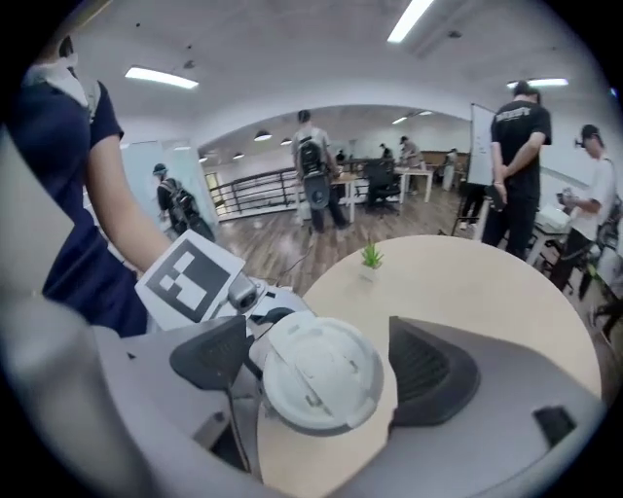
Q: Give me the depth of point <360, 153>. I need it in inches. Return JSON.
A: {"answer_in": 129.8}
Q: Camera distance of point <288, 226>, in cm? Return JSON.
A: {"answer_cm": 257.0}
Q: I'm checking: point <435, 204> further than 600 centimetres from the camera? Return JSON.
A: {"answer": false}
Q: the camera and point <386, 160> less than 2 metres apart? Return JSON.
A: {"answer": false}
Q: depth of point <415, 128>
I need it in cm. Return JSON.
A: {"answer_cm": 275.7}
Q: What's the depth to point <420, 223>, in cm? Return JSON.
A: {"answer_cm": 204.2}
